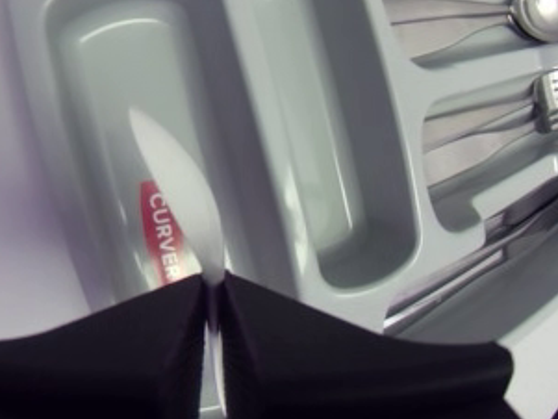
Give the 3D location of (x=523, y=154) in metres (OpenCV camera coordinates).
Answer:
(0.153, -0.030, 0.228)

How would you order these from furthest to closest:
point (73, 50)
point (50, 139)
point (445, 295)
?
point (445, 295), point (73, 50), point (50, 139)

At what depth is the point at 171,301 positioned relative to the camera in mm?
75

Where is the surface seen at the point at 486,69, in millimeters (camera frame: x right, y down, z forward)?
(110, -69, 191)

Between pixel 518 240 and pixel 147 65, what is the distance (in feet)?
0.77

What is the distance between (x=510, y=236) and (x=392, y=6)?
153 millimetres

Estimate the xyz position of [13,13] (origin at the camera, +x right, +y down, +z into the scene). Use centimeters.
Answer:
(-8.0, -6.0, 10.0)

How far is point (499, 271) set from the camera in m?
0.23

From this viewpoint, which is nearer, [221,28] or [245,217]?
[221,28]

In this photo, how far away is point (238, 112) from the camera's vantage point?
5.38 inches

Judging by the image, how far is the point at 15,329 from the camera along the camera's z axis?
140 mm

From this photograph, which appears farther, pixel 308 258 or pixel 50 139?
pixel 308 258

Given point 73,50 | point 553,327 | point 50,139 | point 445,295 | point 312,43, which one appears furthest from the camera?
point 553,327

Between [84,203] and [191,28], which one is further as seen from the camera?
[191,28]

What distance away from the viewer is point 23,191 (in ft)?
0.45

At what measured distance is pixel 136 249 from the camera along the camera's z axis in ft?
0.50

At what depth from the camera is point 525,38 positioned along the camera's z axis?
0.23 meters

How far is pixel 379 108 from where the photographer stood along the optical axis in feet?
0.48

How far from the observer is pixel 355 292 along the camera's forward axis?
148 mm

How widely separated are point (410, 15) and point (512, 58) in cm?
6.7

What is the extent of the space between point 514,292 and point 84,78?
239mm

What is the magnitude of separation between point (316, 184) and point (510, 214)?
14.5 cm

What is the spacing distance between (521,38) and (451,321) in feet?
0.61
